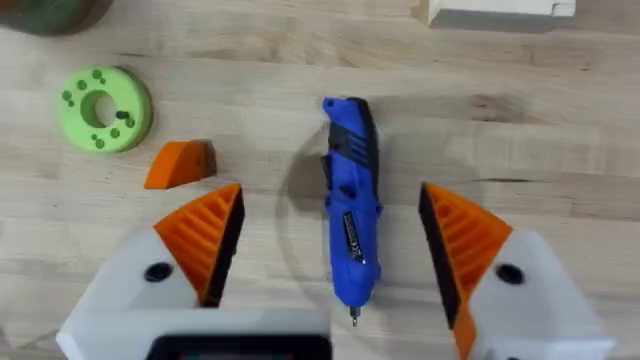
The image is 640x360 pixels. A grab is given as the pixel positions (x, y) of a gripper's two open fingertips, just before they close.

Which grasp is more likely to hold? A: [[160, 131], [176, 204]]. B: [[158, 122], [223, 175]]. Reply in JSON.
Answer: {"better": "A", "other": "slips"}

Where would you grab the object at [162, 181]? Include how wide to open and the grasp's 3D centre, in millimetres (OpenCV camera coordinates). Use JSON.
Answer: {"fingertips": [[140, 152], [204, 184]], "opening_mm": 64, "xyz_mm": [-136, -5, 328]}

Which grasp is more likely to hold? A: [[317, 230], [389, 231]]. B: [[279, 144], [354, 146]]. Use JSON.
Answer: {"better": "A", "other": "finger_hits_object"}

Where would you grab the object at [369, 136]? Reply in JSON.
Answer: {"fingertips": [[315, 217], [391, 212]]}

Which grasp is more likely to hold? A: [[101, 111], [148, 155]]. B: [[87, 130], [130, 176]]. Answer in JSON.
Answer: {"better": "A", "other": "finger_hits_object"}

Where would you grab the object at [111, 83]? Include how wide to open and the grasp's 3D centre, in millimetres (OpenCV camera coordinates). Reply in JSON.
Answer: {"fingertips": [[110, 107], [114, 58]], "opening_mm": 50, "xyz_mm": [-219, -94, 377]}

